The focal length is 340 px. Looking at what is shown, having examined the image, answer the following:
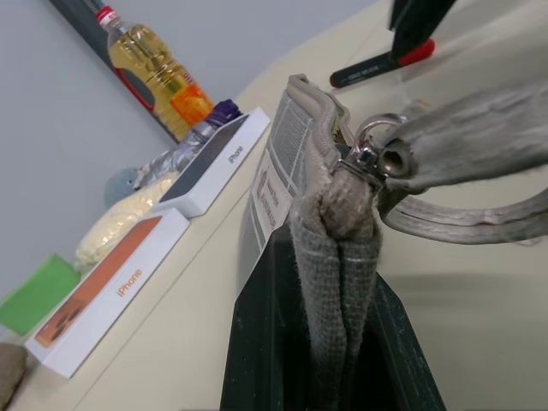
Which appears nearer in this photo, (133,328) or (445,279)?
(445,279)

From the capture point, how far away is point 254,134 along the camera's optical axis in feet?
1.357

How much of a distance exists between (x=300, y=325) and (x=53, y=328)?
12.91 inches

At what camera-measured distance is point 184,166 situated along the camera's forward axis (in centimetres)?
49.6

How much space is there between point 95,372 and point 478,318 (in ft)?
0.854

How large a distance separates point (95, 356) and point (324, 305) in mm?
284

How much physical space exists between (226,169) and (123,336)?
194mm

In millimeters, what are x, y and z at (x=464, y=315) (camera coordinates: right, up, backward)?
(62, -35, -109)

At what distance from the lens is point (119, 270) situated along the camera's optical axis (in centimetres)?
31.1

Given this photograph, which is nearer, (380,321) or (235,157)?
(380,321)

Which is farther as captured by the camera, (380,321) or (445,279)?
(445,279)

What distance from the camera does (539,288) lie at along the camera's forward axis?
3.95 inches

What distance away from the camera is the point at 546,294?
0.098 metres

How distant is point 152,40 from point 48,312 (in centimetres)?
43.3

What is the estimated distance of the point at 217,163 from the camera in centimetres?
37.5

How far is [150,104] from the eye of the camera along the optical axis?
588 mm

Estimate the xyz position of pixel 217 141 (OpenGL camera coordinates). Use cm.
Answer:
(-7.2, 8.5, -43.7)

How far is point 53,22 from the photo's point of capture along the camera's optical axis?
0.751 metres

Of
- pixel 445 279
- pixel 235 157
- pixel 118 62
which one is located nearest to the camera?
pixel 445 279

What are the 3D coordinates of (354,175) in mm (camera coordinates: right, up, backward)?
(15, 6, -61)

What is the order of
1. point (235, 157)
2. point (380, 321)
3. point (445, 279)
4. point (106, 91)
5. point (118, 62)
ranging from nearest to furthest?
point (380, 321), point (445, 279), point (235, 157), point (118, 62), point (106, 91)

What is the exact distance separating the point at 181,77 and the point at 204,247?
1.258 feet

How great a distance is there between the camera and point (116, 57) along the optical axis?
0.543 m
